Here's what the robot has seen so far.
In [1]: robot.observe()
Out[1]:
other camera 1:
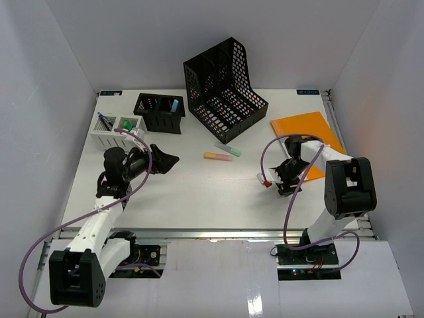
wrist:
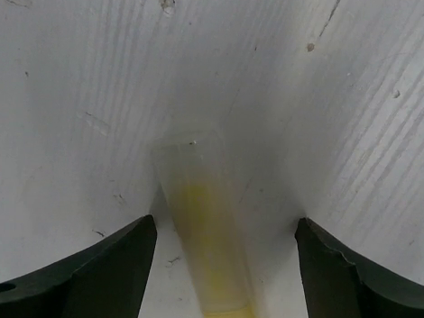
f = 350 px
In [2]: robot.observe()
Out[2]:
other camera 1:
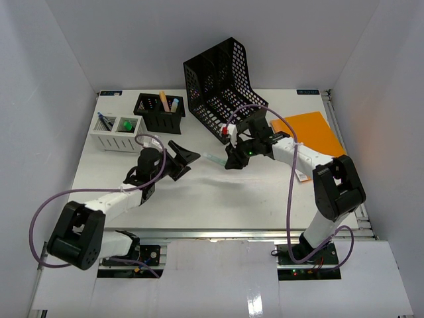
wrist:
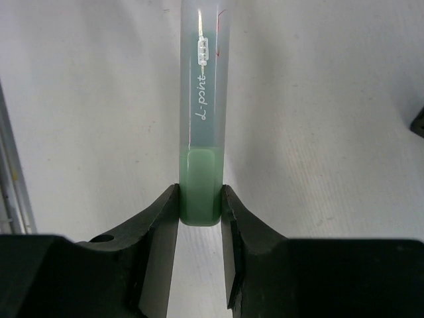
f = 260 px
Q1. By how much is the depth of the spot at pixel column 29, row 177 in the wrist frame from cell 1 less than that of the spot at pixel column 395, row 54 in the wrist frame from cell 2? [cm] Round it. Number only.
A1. 5

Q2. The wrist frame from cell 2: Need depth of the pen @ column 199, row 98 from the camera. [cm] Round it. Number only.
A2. 13

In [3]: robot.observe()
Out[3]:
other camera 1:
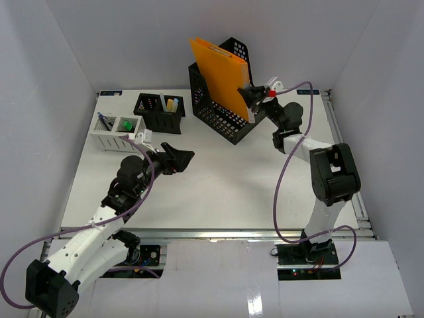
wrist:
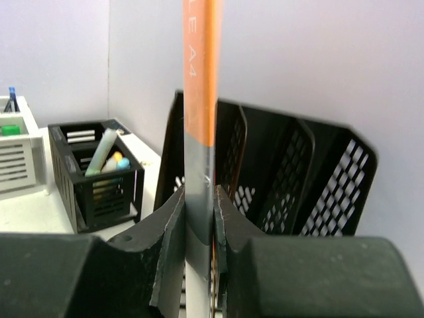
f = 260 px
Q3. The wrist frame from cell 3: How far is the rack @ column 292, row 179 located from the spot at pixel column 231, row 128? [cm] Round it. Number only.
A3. 11

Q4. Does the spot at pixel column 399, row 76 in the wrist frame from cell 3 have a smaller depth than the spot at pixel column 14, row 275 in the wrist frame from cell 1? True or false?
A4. false

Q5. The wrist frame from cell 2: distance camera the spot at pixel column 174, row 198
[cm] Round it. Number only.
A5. 13

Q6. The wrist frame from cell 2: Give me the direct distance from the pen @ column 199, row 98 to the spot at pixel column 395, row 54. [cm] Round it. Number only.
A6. 17

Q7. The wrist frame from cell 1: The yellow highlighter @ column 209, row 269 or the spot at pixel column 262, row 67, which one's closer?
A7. spot at pixel column 262, row 67

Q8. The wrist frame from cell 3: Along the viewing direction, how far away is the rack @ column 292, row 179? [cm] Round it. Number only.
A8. 35

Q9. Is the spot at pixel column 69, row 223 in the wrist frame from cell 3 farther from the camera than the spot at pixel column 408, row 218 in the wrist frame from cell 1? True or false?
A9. true

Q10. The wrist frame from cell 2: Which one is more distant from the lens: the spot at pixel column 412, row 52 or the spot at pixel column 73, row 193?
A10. spot at pixel column 73, row 193

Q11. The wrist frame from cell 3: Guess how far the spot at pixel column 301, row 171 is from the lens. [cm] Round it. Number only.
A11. 33

